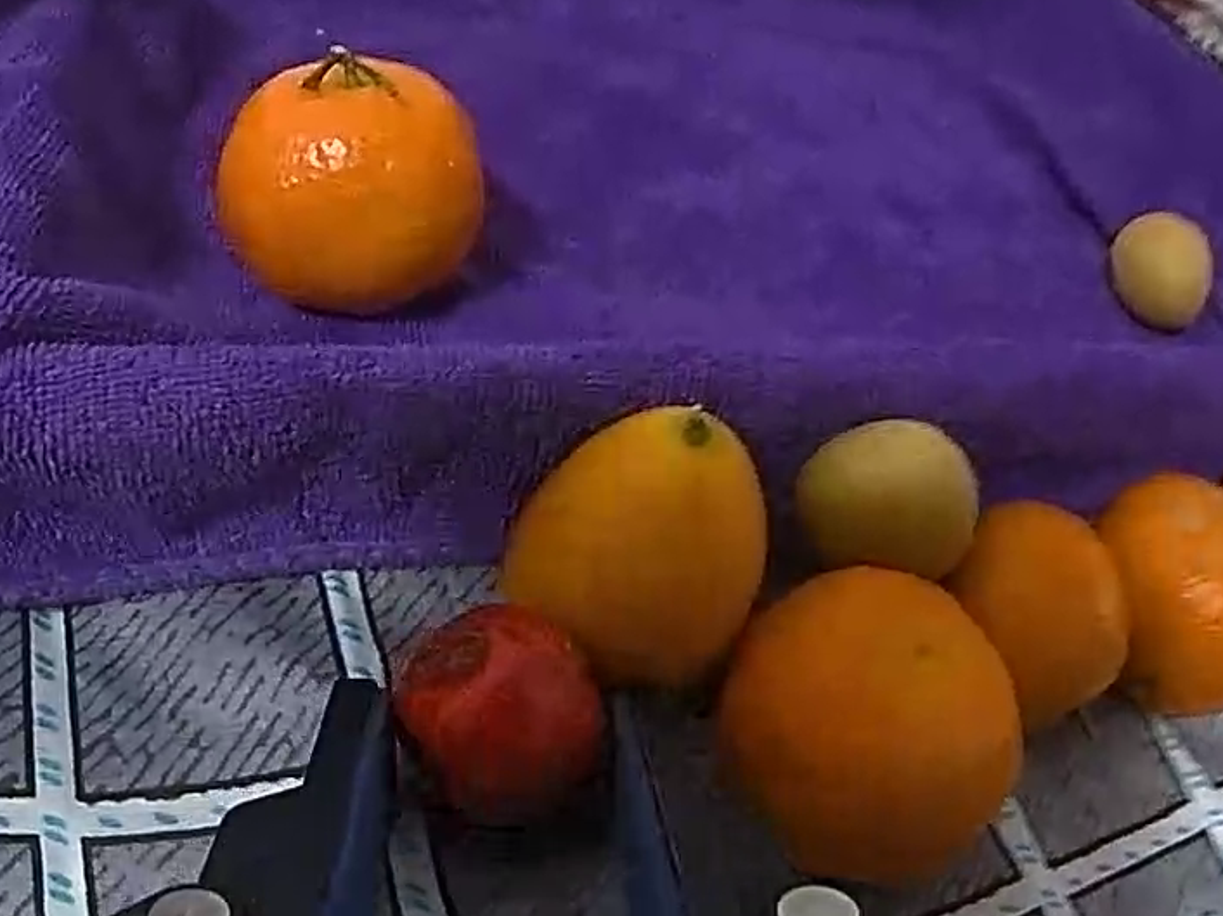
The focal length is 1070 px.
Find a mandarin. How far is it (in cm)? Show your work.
Position in the image: (352, 186)
Edge pixels: (220, 159), (483, 212)
Span in pixels = √((483 − 220)² + (212 − 159)²) = 268 px
Real span ≈ 4.3 cm
Depth = focal length × real span / span in pixels = 1070 × 4.3 / 268 = 17.2 cm
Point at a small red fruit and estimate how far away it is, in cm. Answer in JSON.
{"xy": [503, 709], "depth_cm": 11.3}
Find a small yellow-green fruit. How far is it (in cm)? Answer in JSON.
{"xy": [1161, 269], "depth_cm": 21.0}
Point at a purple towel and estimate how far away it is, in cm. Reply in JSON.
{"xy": [690, 142], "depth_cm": 23.4}
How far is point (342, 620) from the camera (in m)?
0.140
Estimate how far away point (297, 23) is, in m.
0.244
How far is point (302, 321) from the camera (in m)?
0.171
